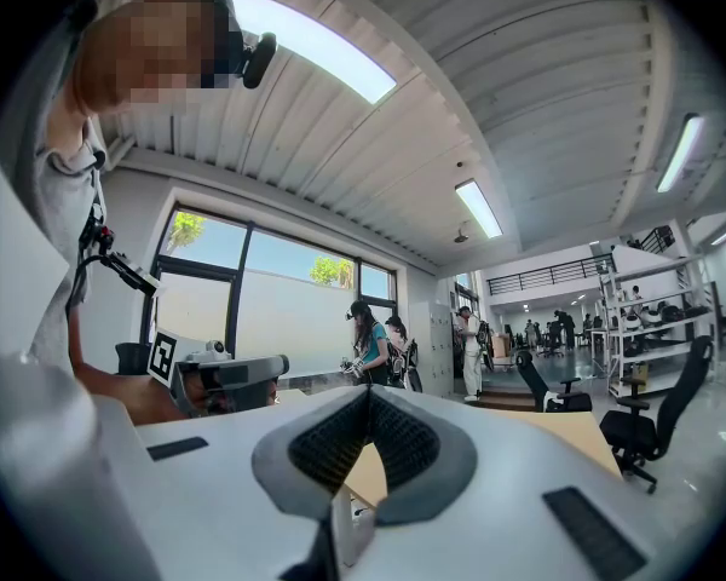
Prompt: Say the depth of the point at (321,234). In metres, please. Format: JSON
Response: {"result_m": 2.32}

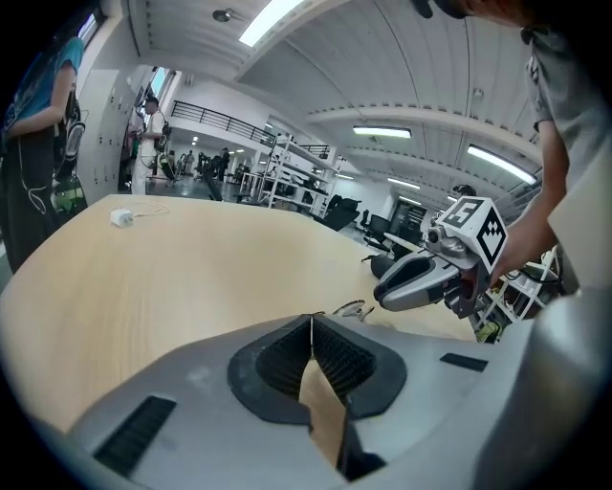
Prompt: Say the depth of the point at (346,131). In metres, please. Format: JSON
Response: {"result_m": 3.11}

